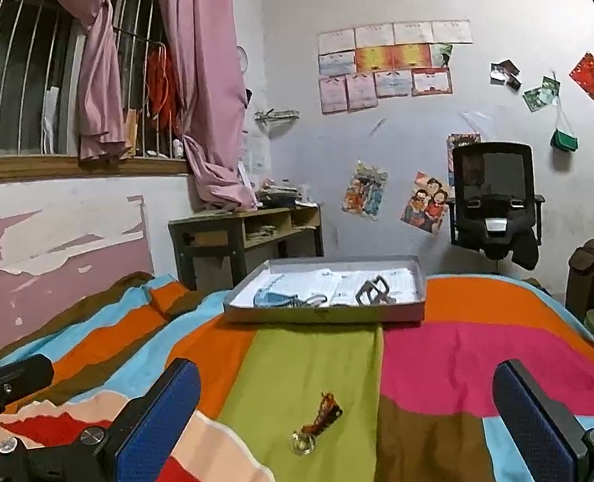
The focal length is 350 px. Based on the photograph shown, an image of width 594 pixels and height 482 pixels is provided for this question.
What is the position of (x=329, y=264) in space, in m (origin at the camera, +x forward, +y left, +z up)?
(0.780, -0.074, -0.053)

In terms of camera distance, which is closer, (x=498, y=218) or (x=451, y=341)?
(x=451, y=341)

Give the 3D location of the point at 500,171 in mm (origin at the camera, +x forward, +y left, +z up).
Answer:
(1559, -1042, 378)

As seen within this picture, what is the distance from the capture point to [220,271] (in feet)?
5.79

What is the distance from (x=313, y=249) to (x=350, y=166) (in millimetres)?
670

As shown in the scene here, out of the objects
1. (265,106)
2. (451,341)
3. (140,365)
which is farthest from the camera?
(265,106)

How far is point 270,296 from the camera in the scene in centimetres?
61.9

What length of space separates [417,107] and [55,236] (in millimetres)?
2250

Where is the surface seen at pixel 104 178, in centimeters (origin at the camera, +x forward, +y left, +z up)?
(121.5, 76.9, 25.2)

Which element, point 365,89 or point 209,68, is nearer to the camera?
point 209,68

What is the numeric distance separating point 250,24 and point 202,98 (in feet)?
3.80

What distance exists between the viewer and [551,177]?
189.7cm

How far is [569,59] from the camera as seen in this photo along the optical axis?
1.69m

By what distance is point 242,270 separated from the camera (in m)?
1.48

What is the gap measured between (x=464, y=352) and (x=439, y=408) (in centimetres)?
10.1

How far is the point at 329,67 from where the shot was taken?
240.3 centimetres

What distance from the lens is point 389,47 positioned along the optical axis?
7.257 feet

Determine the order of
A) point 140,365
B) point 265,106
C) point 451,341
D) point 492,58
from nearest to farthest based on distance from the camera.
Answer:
point 451,341 < point 140,365 < point 492,58 < point 265,106

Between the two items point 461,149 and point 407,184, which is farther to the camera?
point 407,184

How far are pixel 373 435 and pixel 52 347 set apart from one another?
923 mm

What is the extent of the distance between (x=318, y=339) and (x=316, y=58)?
2.46 m

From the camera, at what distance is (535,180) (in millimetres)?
1948

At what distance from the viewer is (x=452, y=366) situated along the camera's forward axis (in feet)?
1.41
